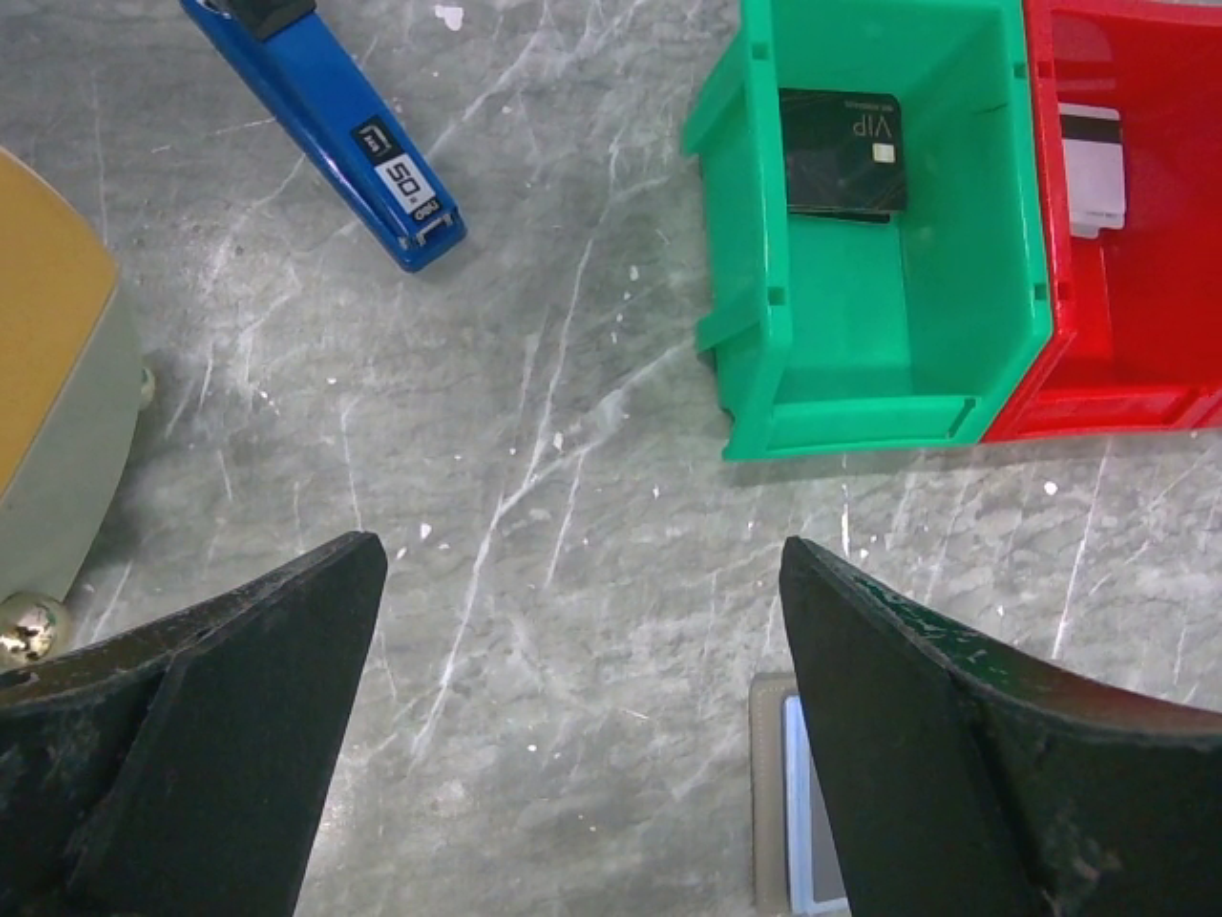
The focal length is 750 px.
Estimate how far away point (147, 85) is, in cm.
29.4
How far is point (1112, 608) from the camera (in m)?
0.383
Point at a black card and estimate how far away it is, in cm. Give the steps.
Pixel: (842, 138)
Opposite edges: (843, 92), (843, 216)
Size in pixels = 216 − 92 = 124 px
Physical size ≈ 5.8 cm
Depth = focal length × physical size / size in pixels = 750 × 5.8 / 124 = 35.1 cm
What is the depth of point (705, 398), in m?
0.340
